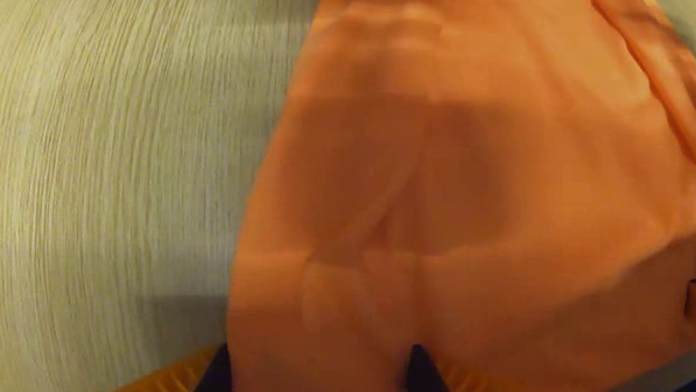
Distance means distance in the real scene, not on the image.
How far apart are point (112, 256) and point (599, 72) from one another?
10.36 inches

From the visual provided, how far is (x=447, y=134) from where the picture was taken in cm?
15.1

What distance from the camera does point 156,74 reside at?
0.143 meters

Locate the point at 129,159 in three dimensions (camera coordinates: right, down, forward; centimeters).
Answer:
(-9.1, -1.8, 13.7)

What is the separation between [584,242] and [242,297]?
0.483 feet

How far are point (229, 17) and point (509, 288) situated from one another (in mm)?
181

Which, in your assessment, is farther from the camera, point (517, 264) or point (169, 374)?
point (517, 264)

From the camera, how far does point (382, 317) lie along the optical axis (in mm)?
134

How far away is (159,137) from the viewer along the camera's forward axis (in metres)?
0.139

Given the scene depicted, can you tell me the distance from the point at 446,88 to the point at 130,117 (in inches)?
5.45

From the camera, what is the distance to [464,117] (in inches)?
6.00

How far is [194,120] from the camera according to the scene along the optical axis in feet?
0.464

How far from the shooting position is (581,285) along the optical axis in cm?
13.8

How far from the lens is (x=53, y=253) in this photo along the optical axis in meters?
0.129

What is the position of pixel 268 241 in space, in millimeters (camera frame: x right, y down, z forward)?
(-31, 20, 139)

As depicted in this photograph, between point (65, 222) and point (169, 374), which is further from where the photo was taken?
point (65, 222)
